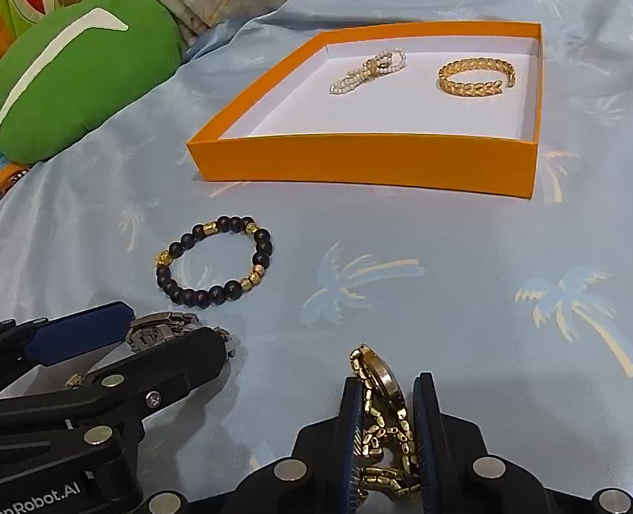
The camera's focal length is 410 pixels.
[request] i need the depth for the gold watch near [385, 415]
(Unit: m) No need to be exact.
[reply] 0.12 metres
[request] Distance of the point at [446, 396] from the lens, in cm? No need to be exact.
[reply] 12 centimetres
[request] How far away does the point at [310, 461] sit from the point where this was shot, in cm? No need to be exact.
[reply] 8 centimetres
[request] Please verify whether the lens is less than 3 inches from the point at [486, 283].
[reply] nope
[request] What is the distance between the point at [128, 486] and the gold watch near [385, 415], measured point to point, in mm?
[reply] 77 millimetres
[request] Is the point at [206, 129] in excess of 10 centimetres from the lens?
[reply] yep
